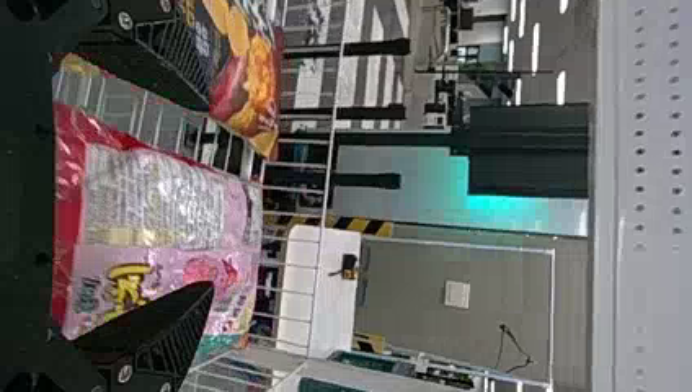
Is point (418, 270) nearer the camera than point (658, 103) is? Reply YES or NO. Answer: NO
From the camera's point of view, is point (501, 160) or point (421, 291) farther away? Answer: point (421, 291)
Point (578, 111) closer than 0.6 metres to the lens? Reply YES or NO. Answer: NO
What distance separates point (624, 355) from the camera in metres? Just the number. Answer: 0.27
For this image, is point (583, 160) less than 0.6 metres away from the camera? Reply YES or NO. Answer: NO
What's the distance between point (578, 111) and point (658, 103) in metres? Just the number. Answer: 1.11
